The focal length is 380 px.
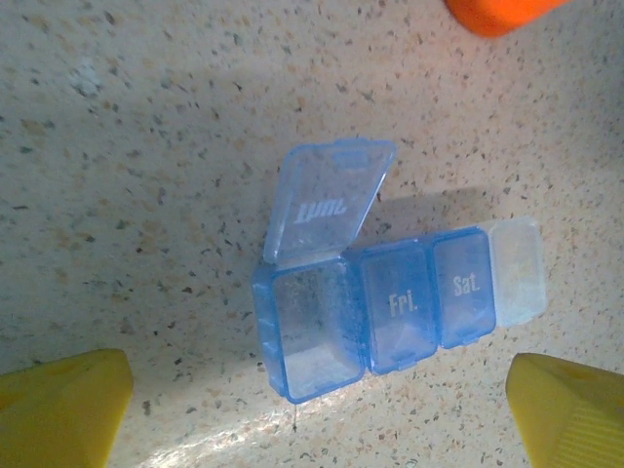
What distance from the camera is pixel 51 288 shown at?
0.101 m

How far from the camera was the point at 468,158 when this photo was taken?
0.540 ft

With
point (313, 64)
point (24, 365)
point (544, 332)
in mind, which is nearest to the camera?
point (24, 365)

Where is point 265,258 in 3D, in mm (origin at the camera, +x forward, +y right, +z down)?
(122, -15, 8)

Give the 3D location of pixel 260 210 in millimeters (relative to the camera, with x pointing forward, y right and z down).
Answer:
(125, -17, -8)

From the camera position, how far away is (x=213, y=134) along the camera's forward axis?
11.9cm

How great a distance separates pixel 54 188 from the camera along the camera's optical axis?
0.101 m

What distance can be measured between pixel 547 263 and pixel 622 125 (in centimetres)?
10.2

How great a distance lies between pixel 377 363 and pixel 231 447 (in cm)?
5.4

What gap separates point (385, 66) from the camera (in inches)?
5.78

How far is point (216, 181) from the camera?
119 mm

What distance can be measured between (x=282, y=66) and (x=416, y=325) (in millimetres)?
98

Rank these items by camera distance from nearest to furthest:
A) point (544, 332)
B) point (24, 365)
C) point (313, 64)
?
point (24, 365) → point (313, 64) → point (544, 332)

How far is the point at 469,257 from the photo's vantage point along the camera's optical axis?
0.134m

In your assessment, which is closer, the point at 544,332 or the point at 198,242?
the point at 198,242

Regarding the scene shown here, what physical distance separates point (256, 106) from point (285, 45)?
0.025 metres

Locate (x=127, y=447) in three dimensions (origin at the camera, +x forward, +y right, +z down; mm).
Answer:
(108, -53, 61)

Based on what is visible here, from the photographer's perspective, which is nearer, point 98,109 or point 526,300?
point 98,109

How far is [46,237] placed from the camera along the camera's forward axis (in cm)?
10.0

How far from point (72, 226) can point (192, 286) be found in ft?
0.120

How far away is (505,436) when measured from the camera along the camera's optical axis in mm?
172

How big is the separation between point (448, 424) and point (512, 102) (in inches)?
5.81

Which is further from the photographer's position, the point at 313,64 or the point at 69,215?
the point at 313,64
